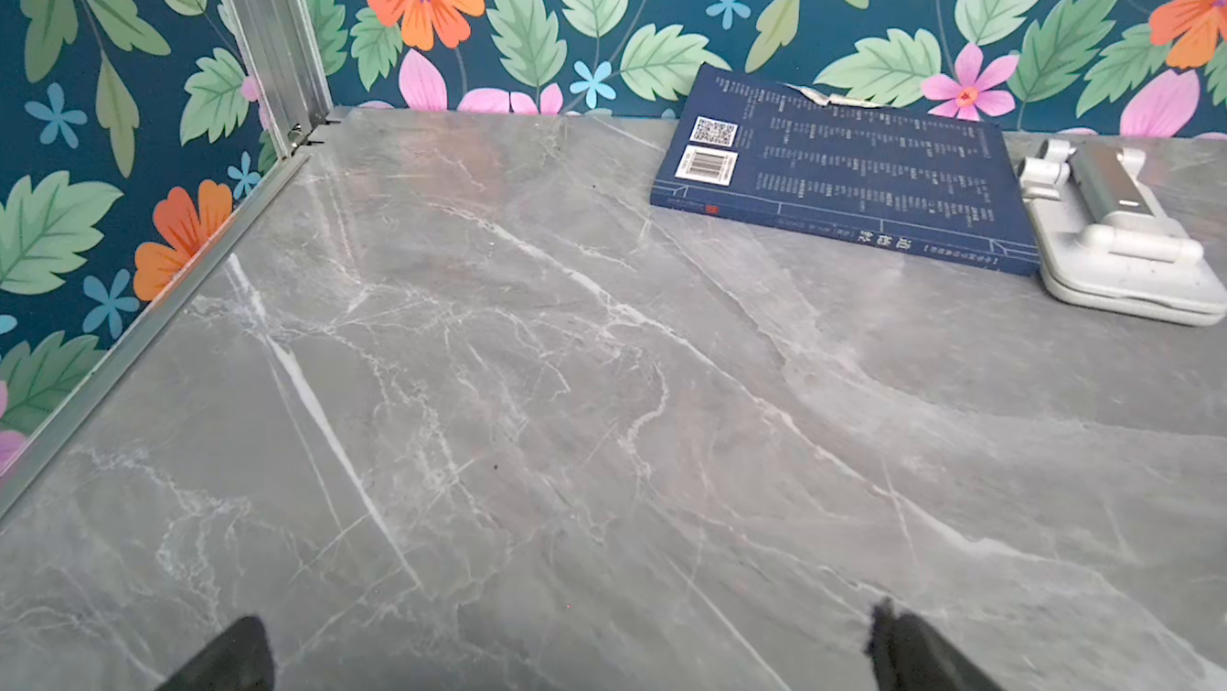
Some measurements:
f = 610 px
Quick one: is the white stand at (1125, 262) under 1.9 in wide?
Answer: No.
Distance of the blue book at (882, 178) from the lens?
Answer: 13.0 in.
How long would a straight line from the blue book at (882, 178) to the white stand at (1125, 262) be?
Answer: 4.3 in.
